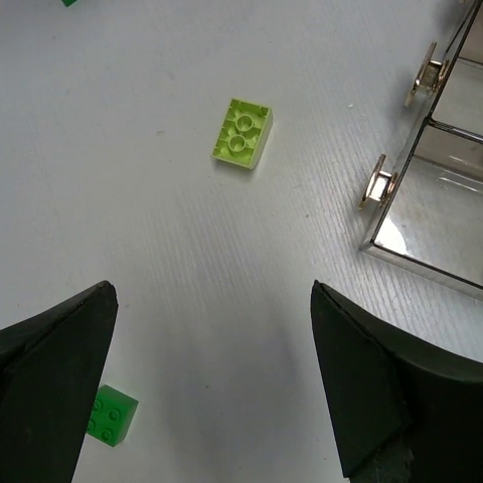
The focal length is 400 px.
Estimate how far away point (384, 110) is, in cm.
29.2
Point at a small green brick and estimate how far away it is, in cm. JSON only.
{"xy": [112, 415], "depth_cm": 29.7}
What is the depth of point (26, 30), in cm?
36.5
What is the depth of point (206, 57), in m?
0.325
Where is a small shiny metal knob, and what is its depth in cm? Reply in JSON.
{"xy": [378, 185], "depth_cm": 25.4}
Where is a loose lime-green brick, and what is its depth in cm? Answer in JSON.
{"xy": [243, 132], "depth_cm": 29.2}
